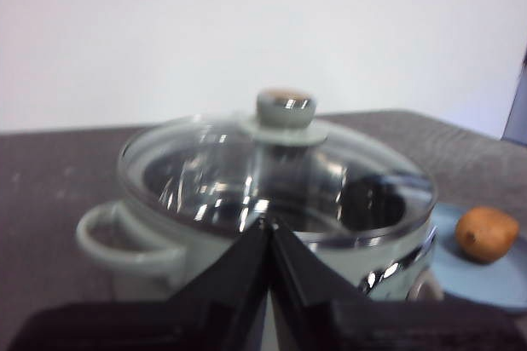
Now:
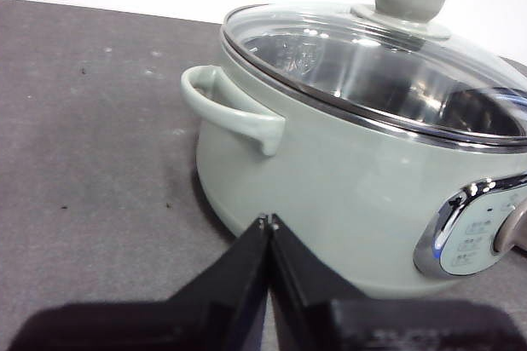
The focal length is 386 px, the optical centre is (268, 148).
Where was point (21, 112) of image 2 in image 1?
out of view
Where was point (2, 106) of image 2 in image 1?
out of view
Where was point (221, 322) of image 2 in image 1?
on the gripper
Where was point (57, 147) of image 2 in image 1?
out of view
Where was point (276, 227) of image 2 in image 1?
on the gripper
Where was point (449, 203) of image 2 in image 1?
hidden
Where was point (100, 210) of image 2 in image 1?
out of view
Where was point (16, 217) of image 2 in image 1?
out of view
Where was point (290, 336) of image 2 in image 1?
on the gripper
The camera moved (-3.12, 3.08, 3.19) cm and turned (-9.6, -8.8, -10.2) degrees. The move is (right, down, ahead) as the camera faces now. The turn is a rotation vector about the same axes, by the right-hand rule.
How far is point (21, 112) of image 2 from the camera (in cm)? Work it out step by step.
Same point in image 1: out of view, so can't triangulate
Depth by eye ≈ 37.2 cm
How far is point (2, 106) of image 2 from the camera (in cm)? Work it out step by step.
Same point in image 1: out of view, so can't triangulate
Depth by eye ≈ 37.4 cm
